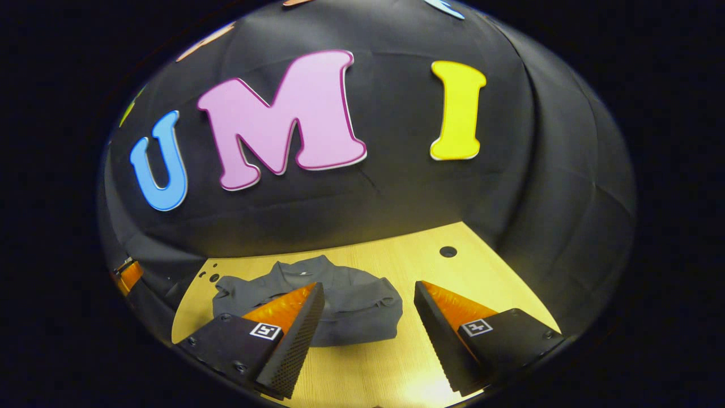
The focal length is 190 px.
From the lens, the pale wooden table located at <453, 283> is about 390 millimeters away.
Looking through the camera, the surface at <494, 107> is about 343 millimeters away.
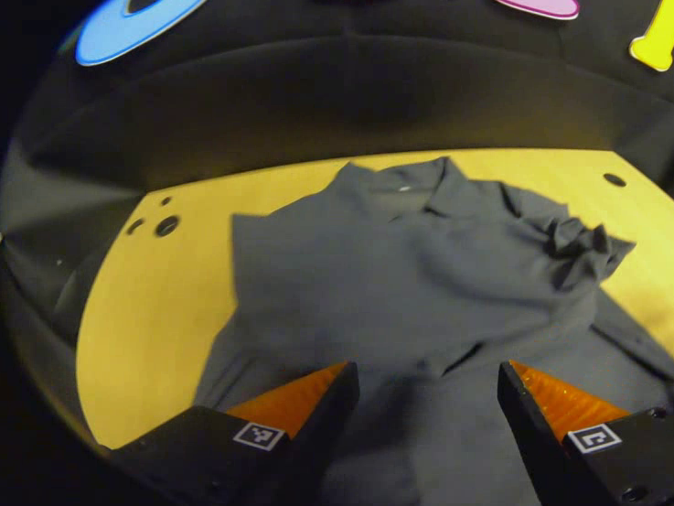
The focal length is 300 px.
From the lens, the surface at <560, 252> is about 254 millimeters away.
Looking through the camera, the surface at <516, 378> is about 105 millimeters away.
